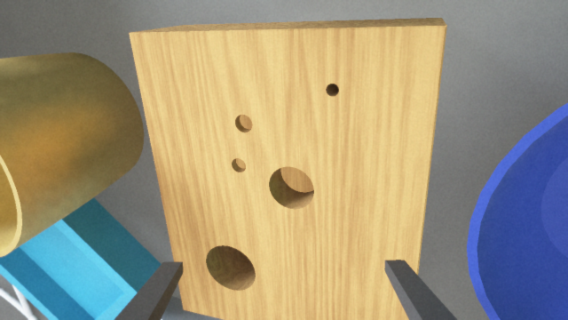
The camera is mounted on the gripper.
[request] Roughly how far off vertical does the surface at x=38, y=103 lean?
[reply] approximately 1°
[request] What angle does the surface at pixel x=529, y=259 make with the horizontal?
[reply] approximately 43°
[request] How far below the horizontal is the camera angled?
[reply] approximately 60°
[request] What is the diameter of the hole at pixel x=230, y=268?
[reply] approximately 23 millimeters
